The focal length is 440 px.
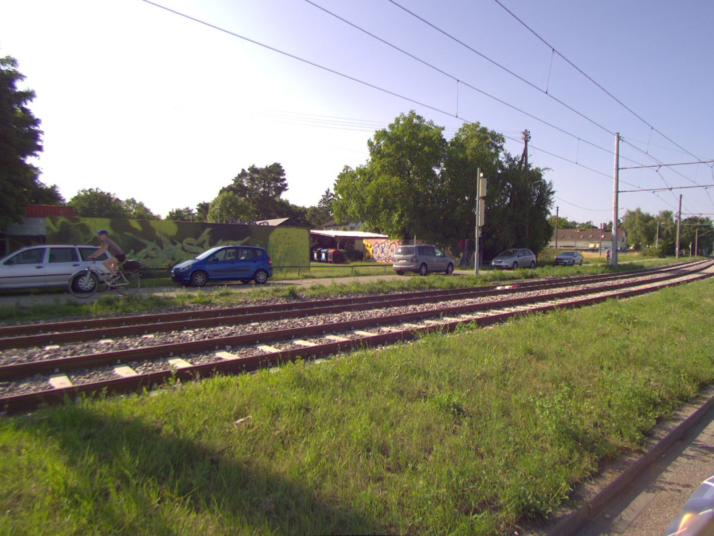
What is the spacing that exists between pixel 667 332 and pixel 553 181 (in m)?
37.7

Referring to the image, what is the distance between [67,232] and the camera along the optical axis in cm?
2183

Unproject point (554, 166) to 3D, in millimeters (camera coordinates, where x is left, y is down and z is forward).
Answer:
(-18469, -9122, 41126)

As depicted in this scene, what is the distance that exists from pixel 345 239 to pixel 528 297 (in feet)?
133

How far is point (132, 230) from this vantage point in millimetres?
23724

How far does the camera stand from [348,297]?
12.8m

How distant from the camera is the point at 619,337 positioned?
6124mm

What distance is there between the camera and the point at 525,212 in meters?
39.3

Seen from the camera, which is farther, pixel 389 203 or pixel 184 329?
pixel 389 203

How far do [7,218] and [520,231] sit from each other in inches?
1478

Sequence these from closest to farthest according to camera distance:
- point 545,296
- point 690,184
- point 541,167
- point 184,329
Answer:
point 184,329 → point 545,296 → point 690,184 → point 541,167

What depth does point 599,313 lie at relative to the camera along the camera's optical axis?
7.92m

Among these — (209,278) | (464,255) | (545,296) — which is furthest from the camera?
(464,255)

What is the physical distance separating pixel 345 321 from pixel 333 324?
275mm

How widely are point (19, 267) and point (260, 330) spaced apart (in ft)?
31.5

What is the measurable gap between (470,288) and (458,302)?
4.76 m

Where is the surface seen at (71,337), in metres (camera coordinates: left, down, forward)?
(4.32, 1.00, 6.77)

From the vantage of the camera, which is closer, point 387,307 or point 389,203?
point 387,307

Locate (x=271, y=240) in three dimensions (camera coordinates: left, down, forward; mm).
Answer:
(5566, -1762, 29062)

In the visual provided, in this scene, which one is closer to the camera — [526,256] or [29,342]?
[29,342]

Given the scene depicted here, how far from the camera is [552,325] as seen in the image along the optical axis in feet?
21.2

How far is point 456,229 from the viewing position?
3781cm

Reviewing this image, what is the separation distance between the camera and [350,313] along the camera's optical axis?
9.49 meters
